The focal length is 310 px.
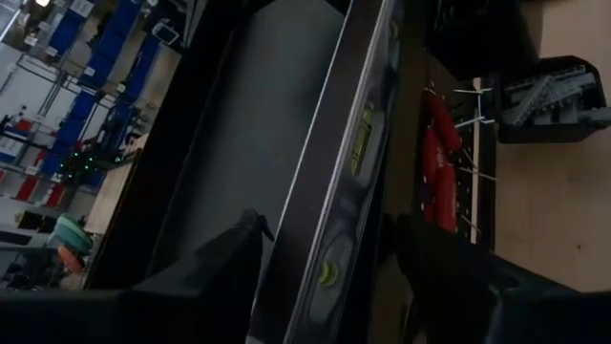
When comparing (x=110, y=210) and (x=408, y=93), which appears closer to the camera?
(x=408, y=93)

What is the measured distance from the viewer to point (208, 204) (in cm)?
23.8

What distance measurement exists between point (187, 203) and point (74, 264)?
2.066 m

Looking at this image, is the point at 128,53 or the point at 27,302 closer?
the point at 27,302

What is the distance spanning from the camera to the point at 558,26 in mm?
484

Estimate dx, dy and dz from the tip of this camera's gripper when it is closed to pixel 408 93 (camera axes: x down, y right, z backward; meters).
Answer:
(-0.053, 0.032, -0.020)

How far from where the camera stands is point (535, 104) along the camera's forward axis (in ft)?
1.222

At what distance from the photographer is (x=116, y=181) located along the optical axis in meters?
2.131

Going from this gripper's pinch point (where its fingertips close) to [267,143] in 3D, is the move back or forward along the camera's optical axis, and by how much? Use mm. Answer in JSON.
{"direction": "forward", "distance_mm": 113}

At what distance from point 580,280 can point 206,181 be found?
43.8 cm

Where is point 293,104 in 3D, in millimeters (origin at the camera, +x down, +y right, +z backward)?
(-50, -10, -221)

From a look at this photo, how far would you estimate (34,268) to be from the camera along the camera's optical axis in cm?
201.5

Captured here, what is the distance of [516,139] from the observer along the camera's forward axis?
39.7 cm

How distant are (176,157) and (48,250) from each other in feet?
8.176

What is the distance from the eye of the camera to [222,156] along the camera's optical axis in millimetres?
250

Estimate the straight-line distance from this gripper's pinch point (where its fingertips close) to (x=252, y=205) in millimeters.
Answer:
109

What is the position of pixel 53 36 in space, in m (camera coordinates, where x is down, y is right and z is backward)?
(-1.593, -2.937, -3.536)

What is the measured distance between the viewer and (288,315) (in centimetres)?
8.6

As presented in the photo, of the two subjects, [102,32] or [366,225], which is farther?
[102,32]

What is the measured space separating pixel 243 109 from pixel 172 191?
0.310 ft

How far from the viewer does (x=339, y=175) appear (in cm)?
9.8

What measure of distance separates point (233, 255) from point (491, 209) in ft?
1.575

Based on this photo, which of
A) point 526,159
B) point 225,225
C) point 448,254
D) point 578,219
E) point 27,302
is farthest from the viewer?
point 526,159

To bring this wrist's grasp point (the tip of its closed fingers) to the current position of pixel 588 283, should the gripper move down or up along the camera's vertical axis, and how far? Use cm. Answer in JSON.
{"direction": "down", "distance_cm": 10.8}

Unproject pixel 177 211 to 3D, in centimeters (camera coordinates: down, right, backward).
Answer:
(3.1, -11.0, -26.0)

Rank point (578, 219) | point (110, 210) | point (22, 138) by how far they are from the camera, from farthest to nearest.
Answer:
point (22, 138) → point (110, 210) → point (578, 219)

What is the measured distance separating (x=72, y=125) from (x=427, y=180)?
4474 millimetres
